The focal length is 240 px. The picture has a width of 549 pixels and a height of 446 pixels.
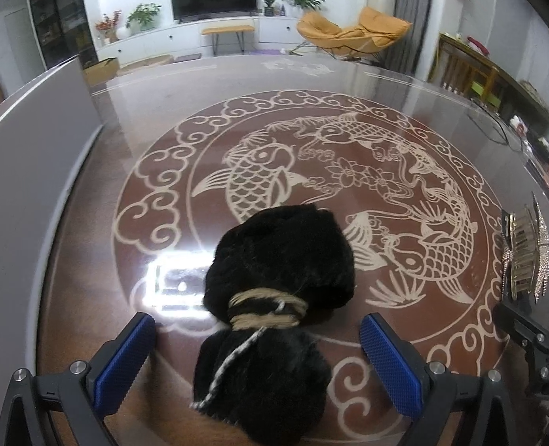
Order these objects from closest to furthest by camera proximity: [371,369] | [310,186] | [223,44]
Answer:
[371,369], [310,186], [223,44]

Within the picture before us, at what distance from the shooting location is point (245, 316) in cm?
8.1

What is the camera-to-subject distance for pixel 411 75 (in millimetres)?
1831

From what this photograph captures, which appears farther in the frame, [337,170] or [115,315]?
[337,170]

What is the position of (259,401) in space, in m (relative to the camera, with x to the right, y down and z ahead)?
(-0.004, 0.056, 0.062)

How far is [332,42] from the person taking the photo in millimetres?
1359

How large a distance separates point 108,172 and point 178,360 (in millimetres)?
169

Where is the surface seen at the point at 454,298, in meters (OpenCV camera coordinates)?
(0.120, 0.045, 0.124)

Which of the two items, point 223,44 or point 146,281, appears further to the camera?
point 223,44

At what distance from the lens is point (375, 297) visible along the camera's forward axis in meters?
0.123

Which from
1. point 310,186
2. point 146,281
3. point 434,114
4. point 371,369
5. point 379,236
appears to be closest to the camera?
point 371,369

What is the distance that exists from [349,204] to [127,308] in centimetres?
15.3

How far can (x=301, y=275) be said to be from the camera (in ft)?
0.293

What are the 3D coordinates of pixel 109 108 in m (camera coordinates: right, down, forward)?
(-0.226, -0.169, 0.259)

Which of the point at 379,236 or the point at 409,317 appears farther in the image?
the point at 379,236

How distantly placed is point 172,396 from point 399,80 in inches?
21.78

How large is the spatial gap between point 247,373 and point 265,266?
1.56 inches

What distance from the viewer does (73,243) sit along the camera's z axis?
131 mm

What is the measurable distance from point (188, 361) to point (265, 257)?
6.4 centimetres

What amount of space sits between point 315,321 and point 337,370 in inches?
1.09

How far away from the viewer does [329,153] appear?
19.5 centimetres

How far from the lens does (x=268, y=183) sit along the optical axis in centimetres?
16.9

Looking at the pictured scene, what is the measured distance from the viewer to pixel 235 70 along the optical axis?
0.320 metres
